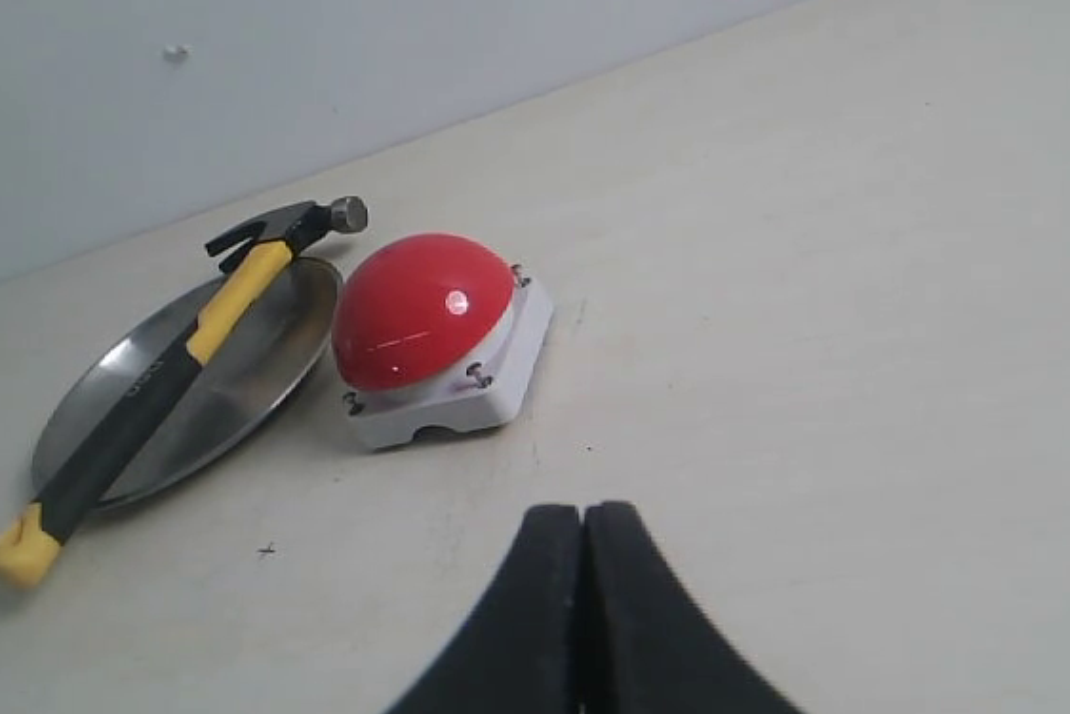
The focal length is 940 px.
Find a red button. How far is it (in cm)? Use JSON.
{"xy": [425, 299], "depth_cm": 41.1}
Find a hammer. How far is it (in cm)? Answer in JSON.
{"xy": [273, 238], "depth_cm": 57.7}
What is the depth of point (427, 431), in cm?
44.5
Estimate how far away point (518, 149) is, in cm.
65.2
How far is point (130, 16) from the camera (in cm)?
71.7
